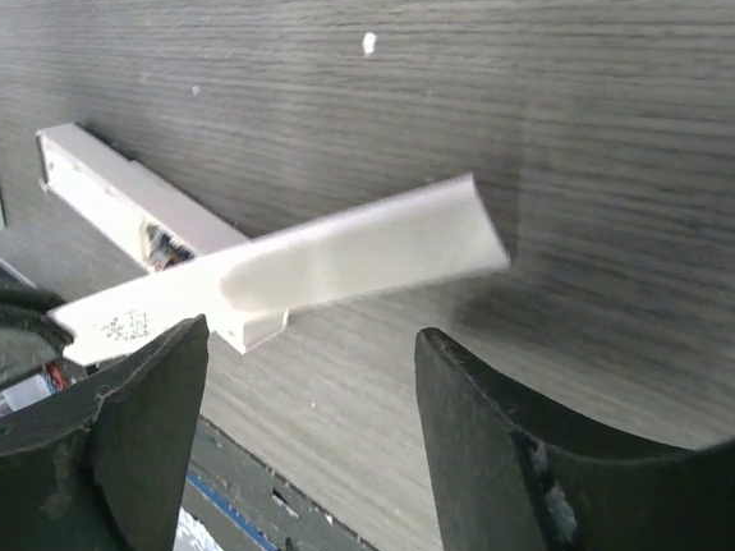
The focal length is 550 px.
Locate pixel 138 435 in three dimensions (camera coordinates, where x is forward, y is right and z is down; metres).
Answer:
(0.092, -0.040, 0.028)

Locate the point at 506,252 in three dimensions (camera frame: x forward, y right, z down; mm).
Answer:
(134, 33, -5)

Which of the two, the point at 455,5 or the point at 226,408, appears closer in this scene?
the point at 455,5

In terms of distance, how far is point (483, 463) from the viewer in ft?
0.29

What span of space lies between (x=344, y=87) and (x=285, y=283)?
0.05 meters

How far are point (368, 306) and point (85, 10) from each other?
0.571 ft

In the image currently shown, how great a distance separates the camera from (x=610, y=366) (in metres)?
0.13

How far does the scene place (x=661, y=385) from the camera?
122 millimetres

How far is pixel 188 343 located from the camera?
0.414 ft

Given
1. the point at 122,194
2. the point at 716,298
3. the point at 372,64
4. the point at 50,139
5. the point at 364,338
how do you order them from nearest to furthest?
the point at 716,298 → the point at 372,64 → the point at 364,338 → the point at 122,194 → the point at 50,139

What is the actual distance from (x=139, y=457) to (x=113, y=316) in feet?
0.27

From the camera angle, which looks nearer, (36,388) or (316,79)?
(316,79)

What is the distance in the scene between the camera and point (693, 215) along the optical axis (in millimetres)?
106

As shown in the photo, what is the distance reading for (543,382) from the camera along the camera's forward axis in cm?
14.2

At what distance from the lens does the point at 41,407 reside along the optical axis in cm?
8.3

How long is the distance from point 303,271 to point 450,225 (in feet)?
0.13

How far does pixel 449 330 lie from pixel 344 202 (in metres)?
0.05

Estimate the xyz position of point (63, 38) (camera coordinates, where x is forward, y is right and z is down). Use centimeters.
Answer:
(24.1, -14.0, -10.9)

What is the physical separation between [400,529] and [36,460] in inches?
6.86

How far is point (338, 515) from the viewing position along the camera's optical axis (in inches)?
9.28

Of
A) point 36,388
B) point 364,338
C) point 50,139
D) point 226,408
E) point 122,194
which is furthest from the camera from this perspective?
point 36,388

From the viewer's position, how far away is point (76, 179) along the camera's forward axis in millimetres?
231
